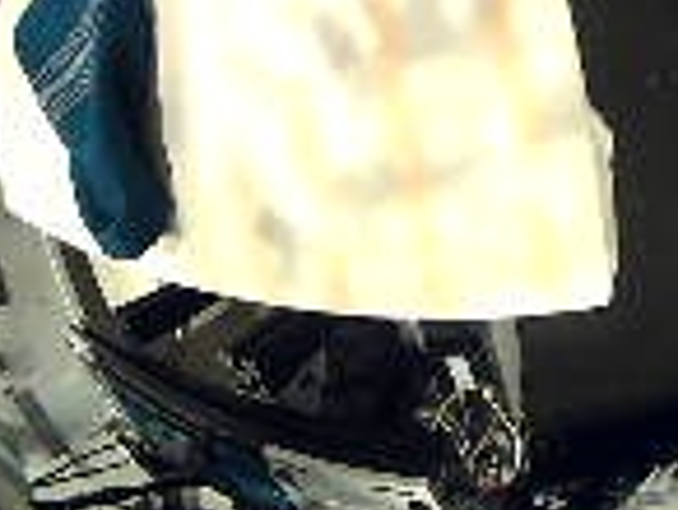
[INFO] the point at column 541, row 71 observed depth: 5 in
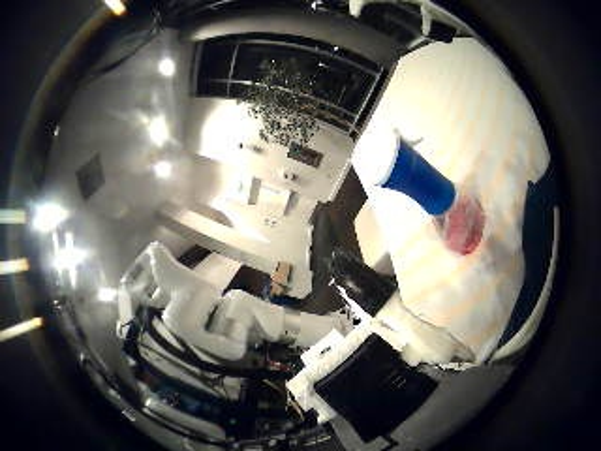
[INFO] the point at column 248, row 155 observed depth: 115 in
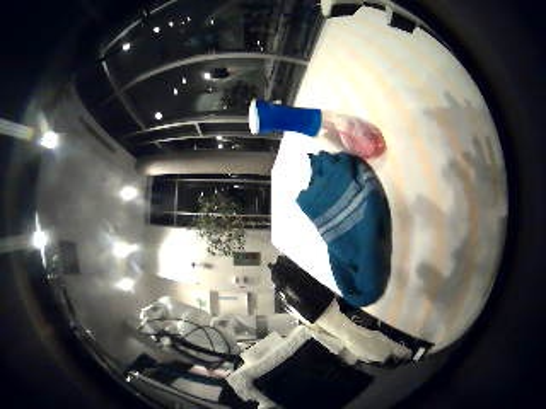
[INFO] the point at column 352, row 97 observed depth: 10 in
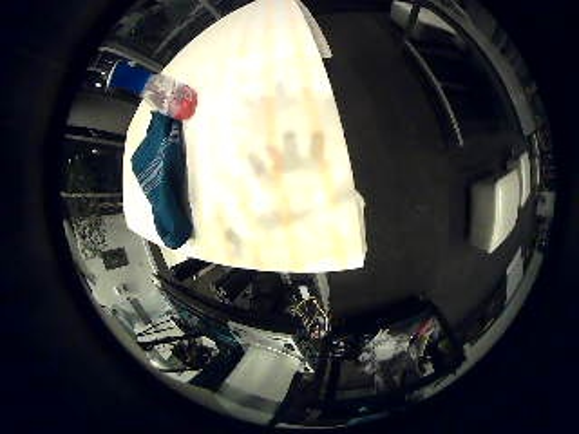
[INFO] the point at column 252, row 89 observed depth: 8 in
